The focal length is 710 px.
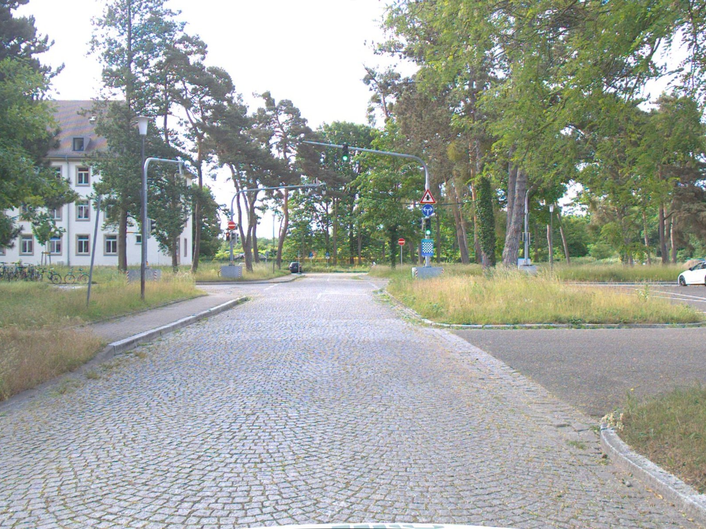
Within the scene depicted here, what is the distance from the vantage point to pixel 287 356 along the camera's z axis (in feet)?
36.6

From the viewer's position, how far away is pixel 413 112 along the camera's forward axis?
1562 inches

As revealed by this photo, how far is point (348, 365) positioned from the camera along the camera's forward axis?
10.3m

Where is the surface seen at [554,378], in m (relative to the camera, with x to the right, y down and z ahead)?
(2.68, 1.43, 9.46)

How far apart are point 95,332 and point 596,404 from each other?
32.9 ft

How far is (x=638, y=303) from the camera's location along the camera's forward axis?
17869 millimetres

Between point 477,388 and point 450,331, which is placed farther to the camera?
point 450,331

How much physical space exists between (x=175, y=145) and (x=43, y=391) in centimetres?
4271

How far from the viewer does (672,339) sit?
13471 millimetres

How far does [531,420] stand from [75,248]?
75500mm

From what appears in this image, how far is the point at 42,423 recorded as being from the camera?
7091 mm

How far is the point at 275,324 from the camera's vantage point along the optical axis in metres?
16.9

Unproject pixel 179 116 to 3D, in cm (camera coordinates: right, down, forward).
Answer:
(-1269, -1034, 5197)

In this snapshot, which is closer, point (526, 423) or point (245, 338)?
point (526, 423)

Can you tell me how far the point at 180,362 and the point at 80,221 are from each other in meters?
70.3

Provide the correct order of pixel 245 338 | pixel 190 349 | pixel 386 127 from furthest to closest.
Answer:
pixel 386 127, pixel 245 338, pixel 190 349

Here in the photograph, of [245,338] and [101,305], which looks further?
[101,305]

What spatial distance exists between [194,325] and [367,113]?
64.0 m

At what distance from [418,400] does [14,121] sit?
6.83 m

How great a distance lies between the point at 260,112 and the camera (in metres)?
78.0

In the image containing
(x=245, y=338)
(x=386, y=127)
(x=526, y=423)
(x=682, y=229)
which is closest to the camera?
(x=526, y=423)

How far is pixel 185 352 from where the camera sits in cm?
1225

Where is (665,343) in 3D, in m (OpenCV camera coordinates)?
(5.54, 1.34, 12.65)
